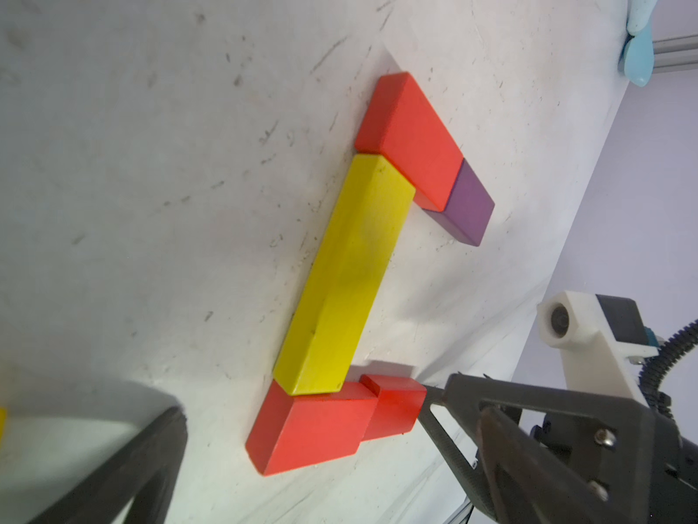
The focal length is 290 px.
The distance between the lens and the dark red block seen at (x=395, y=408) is 173 millimeters.
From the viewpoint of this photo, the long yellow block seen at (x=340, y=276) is 109 millimeters away.
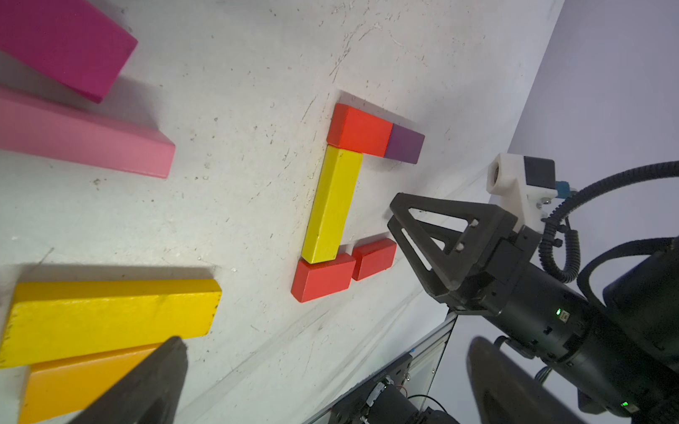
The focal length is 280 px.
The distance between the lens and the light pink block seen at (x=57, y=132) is 90 millimeters.
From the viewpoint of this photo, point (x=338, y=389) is 385 millimeters away.
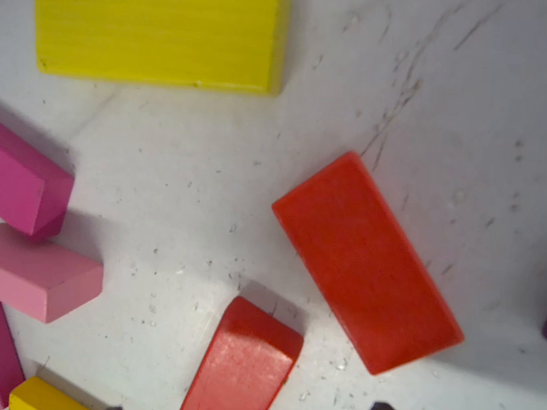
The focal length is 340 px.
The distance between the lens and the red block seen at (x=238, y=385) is 115 millimeters.
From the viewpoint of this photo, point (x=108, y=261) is 141 millimeters away.
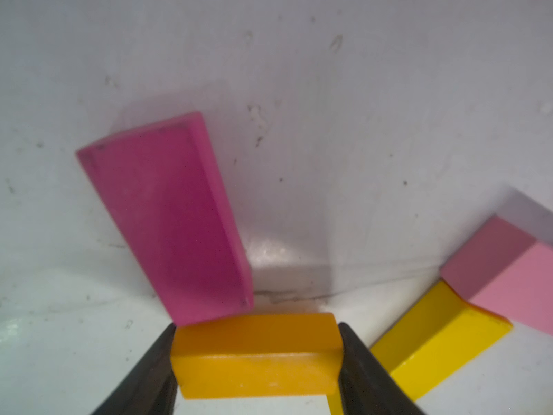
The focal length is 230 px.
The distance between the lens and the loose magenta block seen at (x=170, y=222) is 60 millimeters.
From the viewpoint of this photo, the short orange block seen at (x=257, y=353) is 79 millimeters away.
